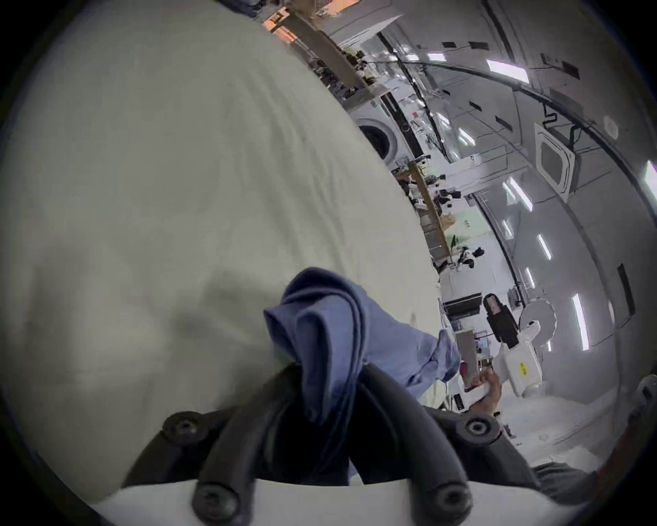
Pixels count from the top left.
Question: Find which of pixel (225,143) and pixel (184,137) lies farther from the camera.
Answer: Between pixel (225,143) and pixel (184,137), the one lying at greater depth is pixel (225,143).

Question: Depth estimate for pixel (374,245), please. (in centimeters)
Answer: Pixel (374,245) lies at roughly 34.7 cm from the camera.

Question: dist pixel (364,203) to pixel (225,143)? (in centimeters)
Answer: distance from pixel (364,203) to pixel (225,143) is roughly 29.6 cm

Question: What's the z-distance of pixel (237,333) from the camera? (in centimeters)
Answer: The distance between the lens and pixel (237,333) is 11.5 cm.

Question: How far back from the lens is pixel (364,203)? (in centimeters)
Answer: Pixel (364,203) sits 38.2 cm from the camera.

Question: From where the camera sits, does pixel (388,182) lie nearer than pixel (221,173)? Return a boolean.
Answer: false

